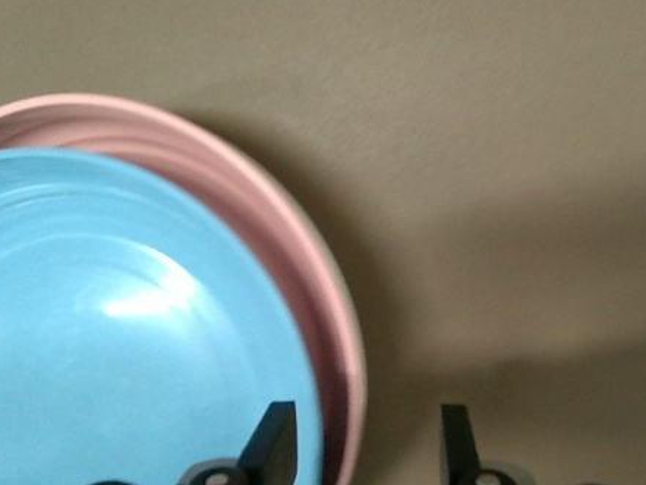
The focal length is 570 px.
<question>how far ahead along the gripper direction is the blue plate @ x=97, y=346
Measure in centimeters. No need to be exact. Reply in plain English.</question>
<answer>Projected onto the approach axis, the distance from the fingertips to the blue plate @ x=97, y=346 comes to 6 cm.</answer>
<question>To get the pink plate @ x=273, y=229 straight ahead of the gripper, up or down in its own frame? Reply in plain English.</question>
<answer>In the tool frame, pointing straight at the pink plate @ x=273, y=229 requires the gripper to move up.</answer>
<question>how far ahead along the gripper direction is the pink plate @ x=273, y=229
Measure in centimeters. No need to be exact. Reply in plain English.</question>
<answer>Projected onto the approach axis, the distance from the fingertips to the pink plate @ x=273, y=229 comes to 4 cm.</answer>
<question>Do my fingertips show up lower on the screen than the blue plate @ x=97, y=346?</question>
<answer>Yes.</answer>
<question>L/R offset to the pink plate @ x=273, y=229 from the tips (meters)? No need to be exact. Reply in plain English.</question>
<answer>The lateral shift required before the jaws line up with the pink plate @ x=273, y=229 is 0.04 m to the left.</answer>
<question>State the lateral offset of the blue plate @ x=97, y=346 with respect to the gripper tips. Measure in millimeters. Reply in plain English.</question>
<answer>Centering the tool tip on the blue plate @ x=97, y=346 calls for a sideways translation of 111 mm to the left.</answer>
